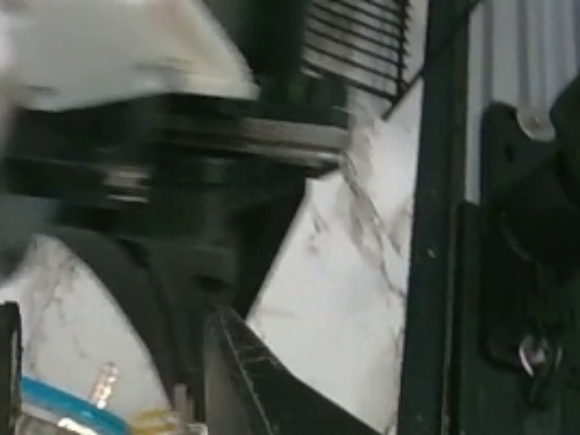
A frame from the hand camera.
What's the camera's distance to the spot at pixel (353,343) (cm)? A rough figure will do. 48 cm
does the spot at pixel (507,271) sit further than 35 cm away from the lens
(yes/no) yes
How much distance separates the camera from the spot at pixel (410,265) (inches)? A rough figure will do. 21 in
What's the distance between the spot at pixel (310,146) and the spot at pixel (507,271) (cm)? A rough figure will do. 41 cm
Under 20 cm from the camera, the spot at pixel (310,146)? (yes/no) yes
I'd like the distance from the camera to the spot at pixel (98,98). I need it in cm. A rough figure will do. 11 cm
